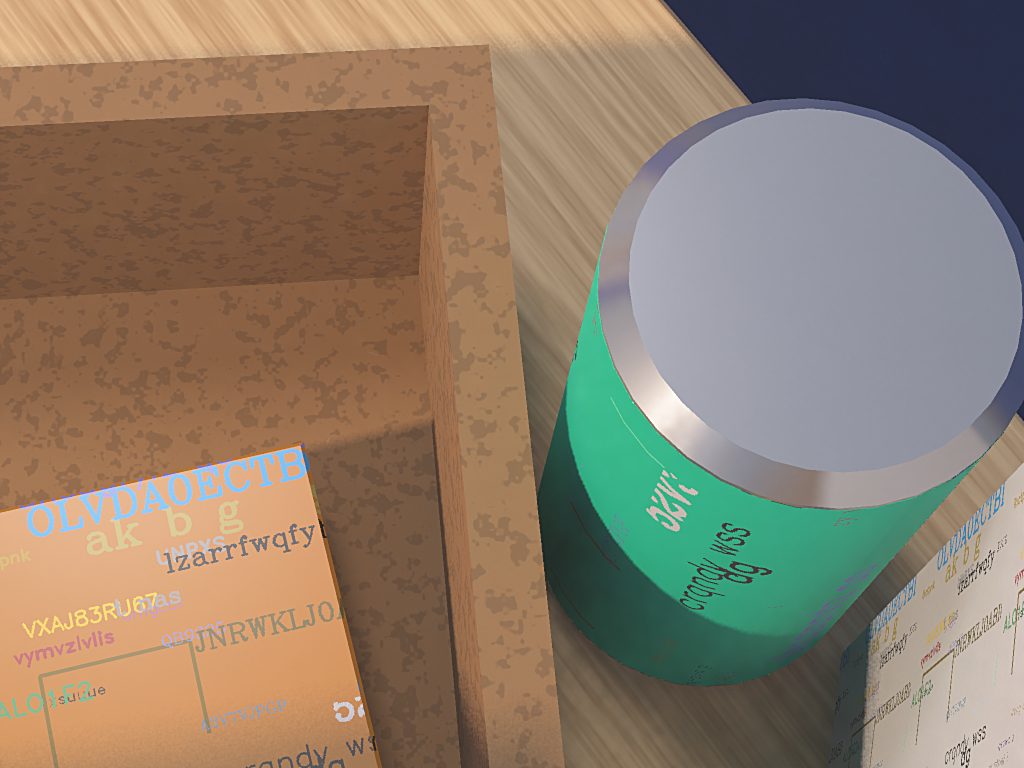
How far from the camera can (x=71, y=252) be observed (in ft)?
1.27

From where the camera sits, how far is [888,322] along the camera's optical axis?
28.4 cm

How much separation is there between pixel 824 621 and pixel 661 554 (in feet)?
0.16

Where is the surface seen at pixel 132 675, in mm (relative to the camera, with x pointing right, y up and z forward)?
(-67, -51, 346)

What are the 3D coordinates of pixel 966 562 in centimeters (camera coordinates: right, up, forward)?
(7.1, -2.8, 30.4)

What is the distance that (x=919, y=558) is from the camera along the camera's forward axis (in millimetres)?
400

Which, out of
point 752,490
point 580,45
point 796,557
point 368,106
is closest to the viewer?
point 752,490

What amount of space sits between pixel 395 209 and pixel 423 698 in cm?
9.5

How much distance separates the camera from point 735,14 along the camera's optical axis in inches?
43.12

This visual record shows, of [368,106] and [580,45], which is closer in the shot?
[368,106]

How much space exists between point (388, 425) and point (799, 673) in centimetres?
9.6

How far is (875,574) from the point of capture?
335 millimetres

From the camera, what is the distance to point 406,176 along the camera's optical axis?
36.9 cm

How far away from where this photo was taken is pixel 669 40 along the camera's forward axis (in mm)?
440

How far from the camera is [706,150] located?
29.2 centimetres

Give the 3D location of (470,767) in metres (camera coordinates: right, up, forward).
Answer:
(-0.007, -0.068, 0.347)

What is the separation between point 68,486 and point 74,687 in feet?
0.19

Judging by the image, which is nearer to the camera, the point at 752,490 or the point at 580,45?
the point at 752,490

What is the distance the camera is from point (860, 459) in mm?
275

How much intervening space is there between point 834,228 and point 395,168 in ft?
0.34

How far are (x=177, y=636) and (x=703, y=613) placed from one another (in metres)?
0.09

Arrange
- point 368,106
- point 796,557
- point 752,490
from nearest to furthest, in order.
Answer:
point 752,490
point 796,557
point 368,106

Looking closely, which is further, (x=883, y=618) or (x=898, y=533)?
(x=883, y=618)
